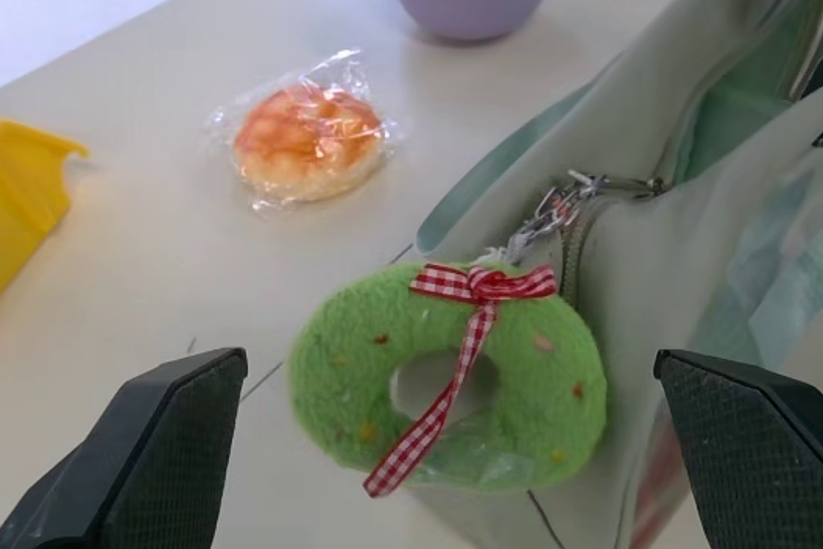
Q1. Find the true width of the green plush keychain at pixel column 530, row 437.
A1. Approximately 6.8 cm.

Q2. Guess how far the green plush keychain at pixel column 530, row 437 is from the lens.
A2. Approximately 13.7 cm.

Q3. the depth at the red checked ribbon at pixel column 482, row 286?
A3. Approximately 13.0 cm.

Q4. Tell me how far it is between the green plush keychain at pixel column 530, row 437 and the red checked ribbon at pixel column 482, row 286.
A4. Approximately 3.6 cm.

